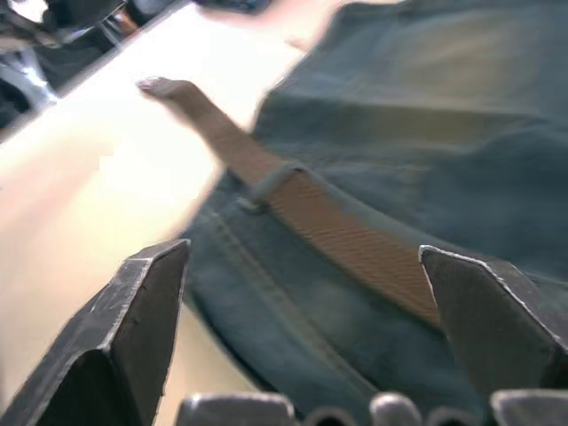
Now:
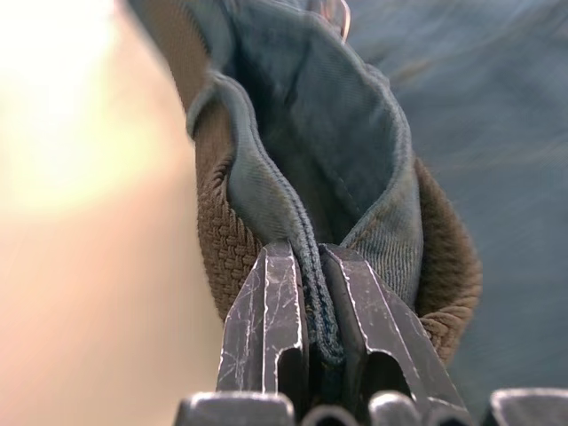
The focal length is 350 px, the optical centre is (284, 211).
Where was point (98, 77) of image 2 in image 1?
hidden
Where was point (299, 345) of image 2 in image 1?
on the gripper
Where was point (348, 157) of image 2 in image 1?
out of view
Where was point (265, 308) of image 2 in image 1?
on the gripper
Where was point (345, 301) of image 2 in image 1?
on the gripper
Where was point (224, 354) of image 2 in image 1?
on the gripper
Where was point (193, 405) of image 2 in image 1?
on the gripper
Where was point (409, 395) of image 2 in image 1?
on the gripper
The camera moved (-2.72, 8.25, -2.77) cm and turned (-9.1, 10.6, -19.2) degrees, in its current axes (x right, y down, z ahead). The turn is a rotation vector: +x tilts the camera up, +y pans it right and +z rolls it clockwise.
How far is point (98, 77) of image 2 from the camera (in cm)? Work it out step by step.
Same point in image 1: hidden, so can't triangulate
Depth ≈ 26.3 cm
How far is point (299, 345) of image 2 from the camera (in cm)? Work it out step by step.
Same point in image 1: it moves with the camera, so can't triangulate
Depth ≈ 5.7 cm
